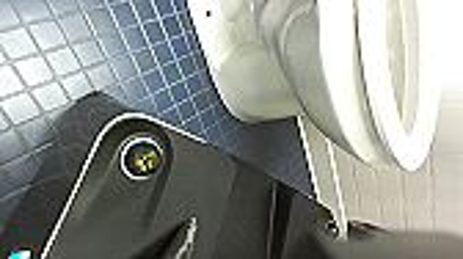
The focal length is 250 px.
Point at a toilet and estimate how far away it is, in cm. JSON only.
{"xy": [326, 59], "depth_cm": 38.2}
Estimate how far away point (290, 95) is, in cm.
58.8
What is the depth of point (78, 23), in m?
0.507
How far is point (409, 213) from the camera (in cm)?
90.4
